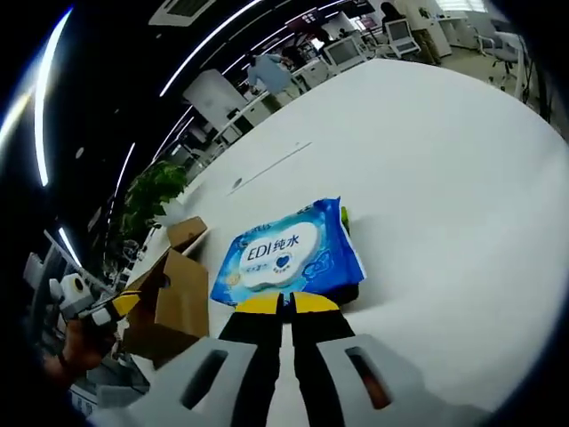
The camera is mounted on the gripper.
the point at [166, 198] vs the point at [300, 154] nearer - the point at [300, 154]
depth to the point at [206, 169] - 45 in
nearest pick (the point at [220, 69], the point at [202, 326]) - the point at [202, 326]
